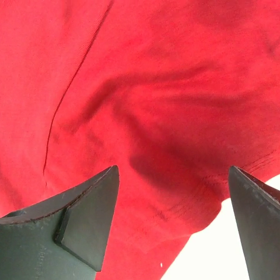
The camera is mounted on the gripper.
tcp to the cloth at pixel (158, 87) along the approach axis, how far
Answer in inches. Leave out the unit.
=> 1.9
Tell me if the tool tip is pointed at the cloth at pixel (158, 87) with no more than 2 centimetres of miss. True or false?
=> False
